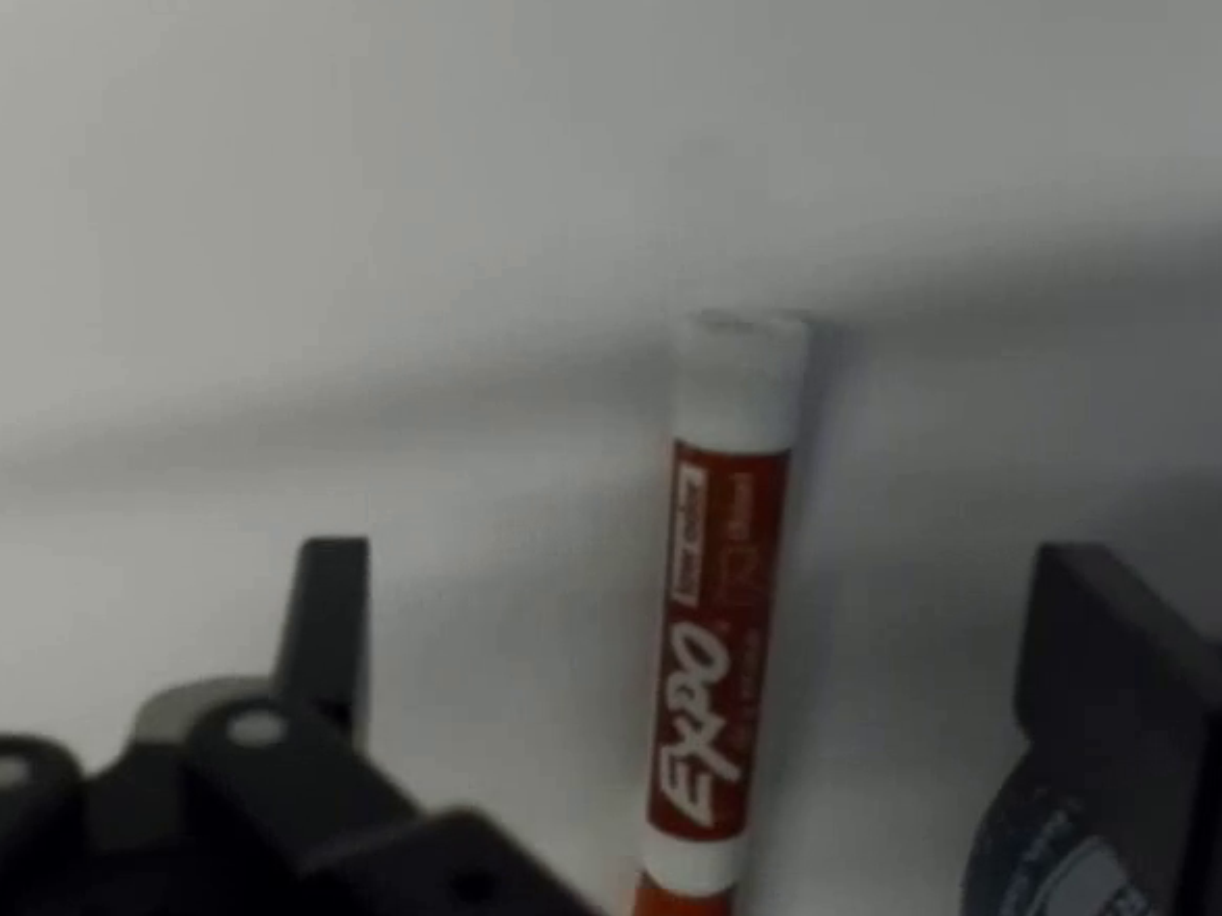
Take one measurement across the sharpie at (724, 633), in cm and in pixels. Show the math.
Real size ~ 1.6 cm
Edge pixels: (660, 625), (768, 639)
Apparent size = sqrt((768 - 660)**2 + (639 - 625)**2) = 109 px
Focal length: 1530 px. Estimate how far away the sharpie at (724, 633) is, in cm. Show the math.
Depth = focal length * real size / apparent size = 1530 * 1.6 / 109 = 22.5 cm
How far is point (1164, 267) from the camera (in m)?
0.23
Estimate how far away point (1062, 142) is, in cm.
22.1
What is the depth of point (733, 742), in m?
0.23
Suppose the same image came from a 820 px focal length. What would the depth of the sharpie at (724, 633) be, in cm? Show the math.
Depth = focal length * real size / apparent size = 820 * 1.6 / 109 = 12.0 cm
